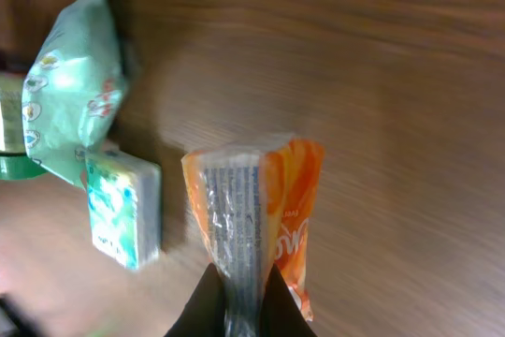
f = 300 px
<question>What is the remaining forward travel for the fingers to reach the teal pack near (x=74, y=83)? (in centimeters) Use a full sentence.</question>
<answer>Counting only the direction the gripper points, the teal pack near (x=74, y=83) is ahead of the jaw tips by 10.5 centimeters.</answer>
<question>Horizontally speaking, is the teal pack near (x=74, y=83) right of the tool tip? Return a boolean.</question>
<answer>False</answer>
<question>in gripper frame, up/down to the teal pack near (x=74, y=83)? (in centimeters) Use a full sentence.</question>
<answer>Relative to where the jaws point in the wrist view, the teal pack near (x=74, y=83) is 4.3 centimeters up.</answer>
